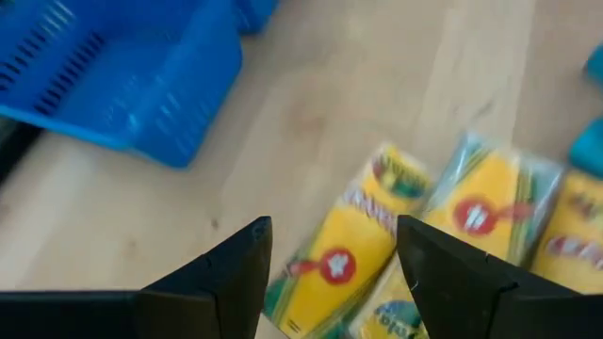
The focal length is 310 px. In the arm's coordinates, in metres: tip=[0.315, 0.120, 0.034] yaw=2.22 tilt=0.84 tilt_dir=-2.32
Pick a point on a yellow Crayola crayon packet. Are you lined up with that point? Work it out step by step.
Yellow Crayola crayon packet: pixel (330, 274)
Going straight down, the gripper lands at: (338, 242)
Gap right in the picture ~ -0.004 m
Gap up in the picture ~ -0.013 m
Picture right, in the arm's axes = (cos(yaw), sin(yaw)) = (cos(2.22), sin(2.22)) = (-0.605, 0.797)
Picture up, in the arm's axes = (-sin(yaw), cos(yaw)) = (-0.797, -0.605)
Move = gap right * picture right + gap up * picture up = -0.004 * (-0.605, 0.797) + (-0.013) * (-0.797, -0.605) = (0.013, 0.005) m
Goal = tip + move = (0.315, 0.120) + (0.013, 0.005) = (0.328, 0.125) m
Distance to move = sqrt(0.013**2 + 0.005**2) = 0.014 m
Lined up (within 0.02 m)? 0.014 < 0.02, so yes
